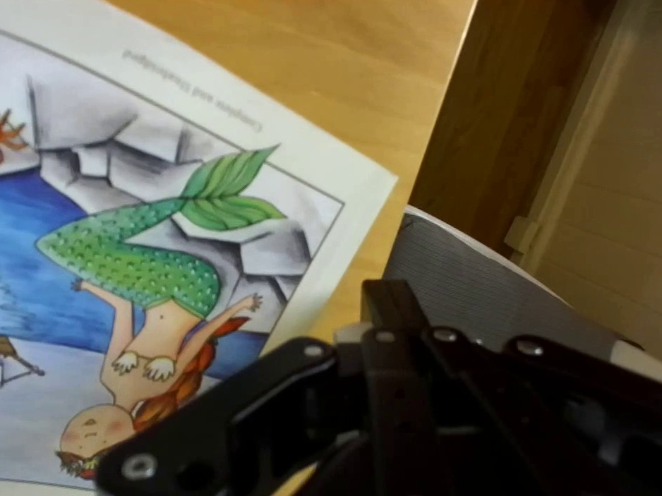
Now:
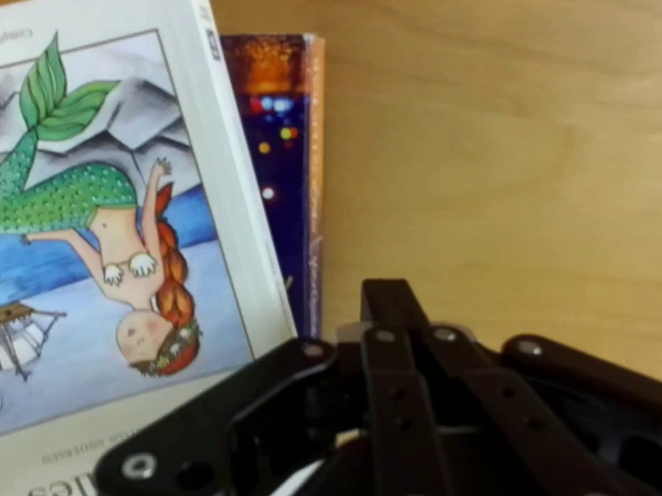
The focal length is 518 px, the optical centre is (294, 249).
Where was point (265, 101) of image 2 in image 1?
out of view
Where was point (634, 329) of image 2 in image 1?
hidden
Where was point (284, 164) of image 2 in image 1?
out of view
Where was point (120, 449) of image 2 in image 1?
on the gripper
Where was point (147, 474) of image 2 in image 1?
on the gripper
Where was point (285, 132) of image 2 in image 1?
out of view
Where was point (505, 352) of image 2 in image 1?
on the gripper
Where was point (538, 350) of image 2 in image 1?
on the gripper
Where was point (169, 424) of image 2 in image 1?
on the gripper
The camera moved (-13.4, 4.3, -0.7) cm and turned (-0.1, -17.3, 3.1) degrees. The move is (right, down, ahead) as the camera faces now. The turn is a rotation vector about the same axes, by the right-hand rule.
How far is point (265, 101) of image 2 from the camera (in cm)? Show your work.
Match in image 1: out of view, so can't triangulate
Estimated depth ≈ 16.8 cm
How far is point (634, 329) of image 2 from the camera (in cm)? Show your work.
Match in image 1: hidden, so can't triangulate
Estimated depth ≈ 22.9 cm
